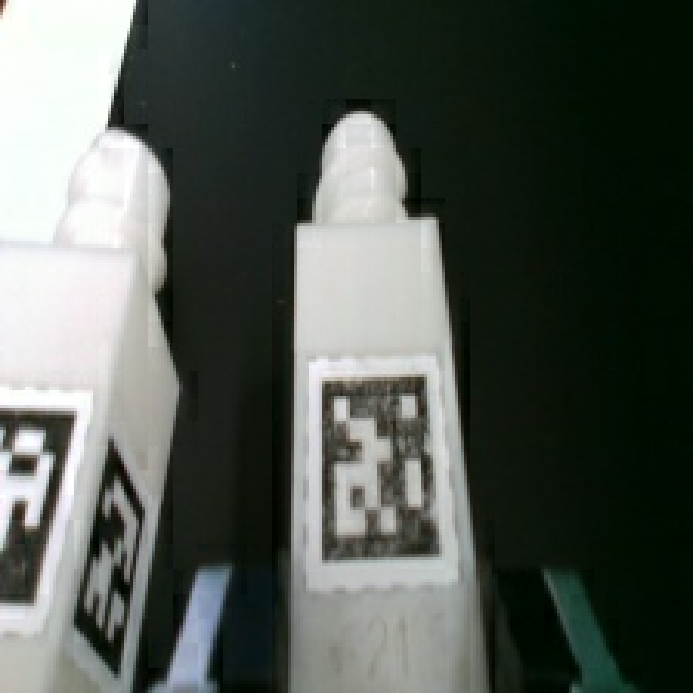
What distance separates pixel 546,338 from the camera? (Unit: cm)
12.7 centimetres

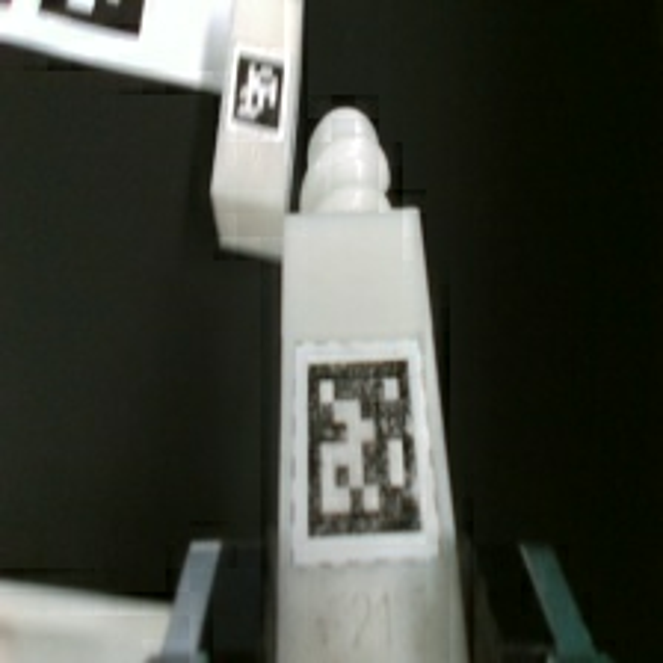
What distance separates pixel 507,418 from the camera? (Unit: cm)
21.8 centimetres

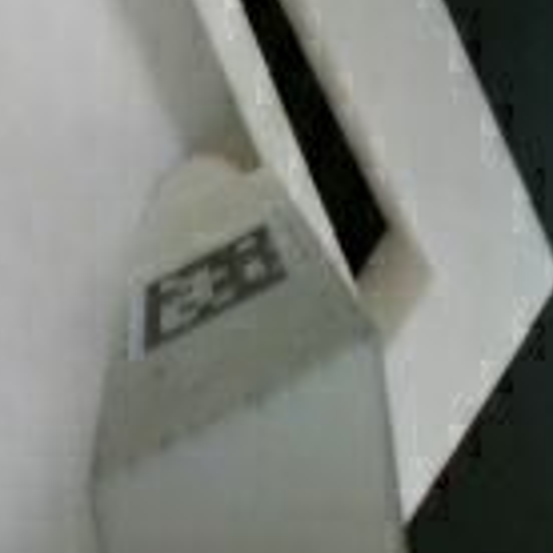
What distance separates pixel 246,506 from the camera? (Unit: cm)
6.2 centimetres

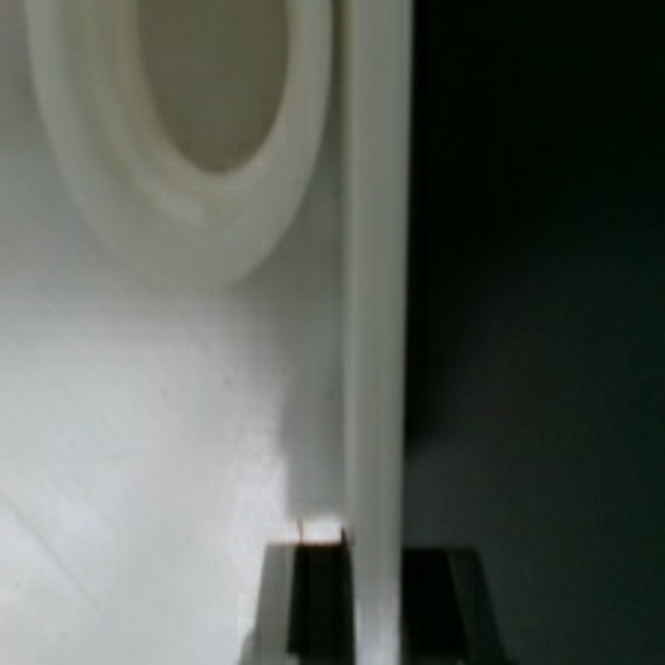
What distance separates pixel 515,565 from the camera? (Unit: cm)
12.0 centimetres

